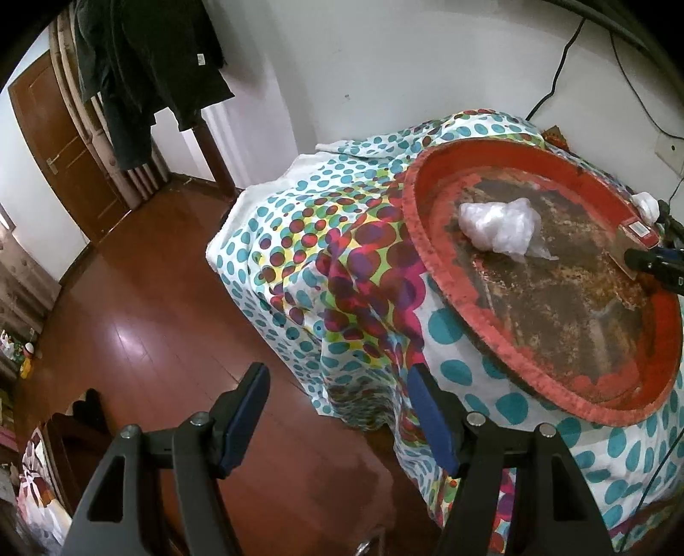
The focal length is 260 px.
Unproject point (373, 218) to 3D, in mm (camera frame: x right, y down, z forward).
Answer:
(32, -67, 221)

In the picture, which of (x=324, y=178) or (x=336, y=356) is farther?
(x=324, y=178)

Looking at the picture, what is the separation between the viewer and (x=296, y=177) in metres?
0.552

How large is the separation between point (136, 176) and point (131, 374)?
1.764 m

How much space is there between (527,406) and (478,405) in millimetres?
36

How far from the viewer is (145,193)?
173.3cm

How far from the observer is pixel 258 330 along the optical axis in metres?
0.541

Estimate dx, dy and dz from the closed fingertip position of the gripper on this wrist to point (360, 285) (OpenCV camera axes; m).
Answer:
(0.018, -0.042, 0.072)

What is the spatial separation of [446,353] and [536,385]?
66 mm

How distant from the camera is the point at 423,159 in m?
0.209

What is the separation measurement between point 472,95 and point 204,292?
112.7 cm

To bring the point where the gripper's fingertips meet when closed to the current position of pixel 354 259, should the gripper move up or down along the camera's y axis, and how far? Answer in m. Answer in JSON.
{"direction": "up", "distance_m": 0.062}

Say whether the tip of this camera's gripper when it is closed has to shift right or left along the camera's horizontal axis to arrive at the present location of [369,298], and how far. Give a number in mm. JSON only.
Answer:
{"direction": "right", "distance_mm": 25}

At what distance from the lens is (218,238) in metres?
0.456

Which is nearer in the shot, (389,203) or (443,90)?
(389,203)

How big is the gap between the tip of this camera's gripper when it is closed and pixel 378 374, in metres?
0.196

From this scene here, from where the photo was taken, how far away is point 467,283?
0.558 feet

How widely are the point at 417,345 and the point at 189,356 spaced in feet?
3.029

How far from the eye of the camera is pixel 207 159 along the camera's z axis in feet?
2.491

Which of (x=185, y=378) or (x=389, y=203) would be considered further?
(x=185, y=378)

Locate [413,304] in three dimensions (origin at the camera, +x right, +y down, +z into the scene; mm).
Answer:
(51, 6, 171)

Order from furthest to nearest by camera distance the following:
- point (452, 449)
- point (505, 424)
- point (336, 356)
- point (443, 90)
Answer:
1. point (443, 90)
2. point (336, 356)
3. point (505, 424)
4. point (452, 449)

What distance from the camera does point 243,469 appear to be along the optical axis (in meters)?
0.602

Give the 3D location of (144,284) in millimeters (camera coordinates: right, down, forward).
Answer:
(-1040, -58, 1131)

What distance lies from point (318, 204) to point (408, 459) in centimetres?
40.9

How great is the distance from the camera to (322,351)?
0.969ft

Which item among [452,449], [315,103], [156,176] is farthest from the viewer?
[156,176]
